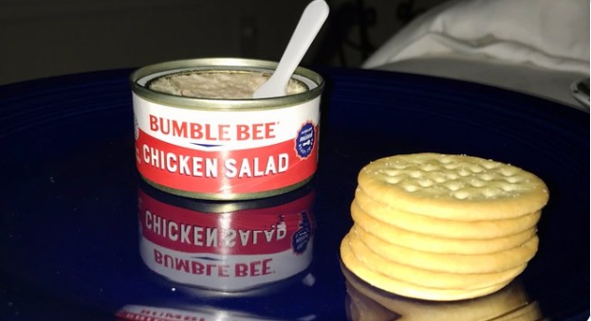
What's the depth of the top cracker @ (x=452, y=187) in this frame? [centimetres]
Answer: 35.7
Estimate the distance from the camera to the metal can @ (x=225, y=135). [centimetres]
Answer: 40.7
Am I right that point (x=49, y=108) is closer to the camera than the stack of cracker @ (x=443, y=225), or not?
Answer: Nope
Depth to point (x=473, y=169), please. [centimetres]
Answer: 37.6
